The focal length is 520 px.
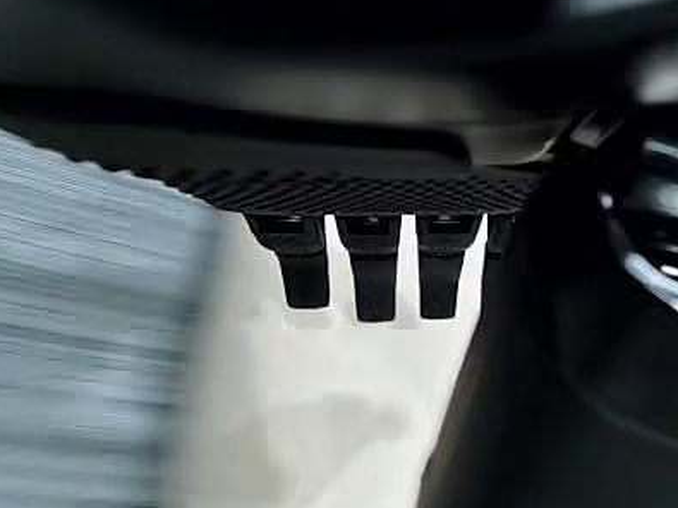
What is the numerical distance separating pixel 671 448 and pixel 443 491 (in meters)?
0.041

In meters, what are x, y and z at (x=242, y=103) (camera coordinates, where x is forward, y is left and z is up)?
(0.059, 0.010, 0.016)

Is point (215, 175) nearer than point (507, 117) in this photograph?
No

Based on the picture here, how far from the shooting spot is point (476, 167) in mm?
71

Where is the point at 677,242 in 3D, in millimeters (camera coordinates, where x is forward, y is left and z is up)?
(61, -43, 2)

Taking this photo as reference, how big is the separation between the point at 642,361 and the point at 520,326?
18mm

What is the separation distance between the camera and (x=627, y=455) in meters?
0.065

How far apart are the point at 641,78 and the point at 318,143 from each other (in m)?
0.037

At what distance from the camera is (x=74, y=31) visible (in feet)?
0.177

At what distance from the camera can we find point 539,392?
0.071 meters

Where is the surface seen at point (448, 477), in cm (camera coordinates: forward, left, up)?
(8.9, -1.9, -3.9)

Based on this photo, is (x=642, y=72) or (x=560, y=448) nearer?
(x=642, y=72)

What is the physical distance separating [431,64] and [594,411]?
5.0 centimetres

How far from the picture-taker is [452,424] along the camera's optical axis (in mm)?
90

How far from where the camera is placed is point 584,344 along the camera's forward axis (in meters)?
0.065

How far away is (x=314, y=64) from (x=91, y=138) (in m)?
0.029

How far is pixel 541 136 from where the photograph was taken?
2.39 inches

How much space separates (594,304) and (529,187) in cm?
2.3

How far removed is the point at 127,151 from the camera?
0.229 feet

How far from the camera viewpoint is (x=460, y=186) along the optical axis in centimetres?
8.0
